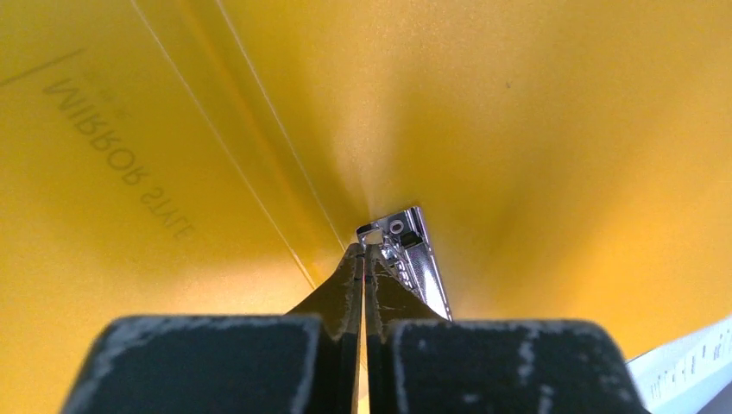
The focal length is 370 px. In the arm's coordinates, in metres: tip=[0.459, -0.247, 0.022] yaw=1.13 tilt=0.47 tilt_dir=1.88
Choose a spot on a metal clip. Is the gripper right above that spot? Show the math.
Metal clip: at (397, 232)
Where the gripper would land: (357, 242)
Offset right in the picture: about 0.018 m
Offset up in the picture: about 0.002 m
Picture right, in the arm's axes = (cos(yaw), sin(yaw)) = (cos(1.13), sin(1.13)) = (0.427, 0.904)
Picture up, in the arm's axes = (-sin(yaw), cos(yaw)) = (-0.904, 0.427)
Move = offset right * picture right + offset up * picture up = 0.018 * (0.427, 0.904) + 0.002 * (-0.904, 0.427) = (0.006, 0.017) m
Goal = tip + move = (0.459, -0.247) + (0.006, 0.017) = (0.465, -0.230) m
Length of the move = sqrt(0.006^2 + 0.017^2) = 0.018 m
Lined up (within 0.02 m)? 0.018 < 0.02, so yes
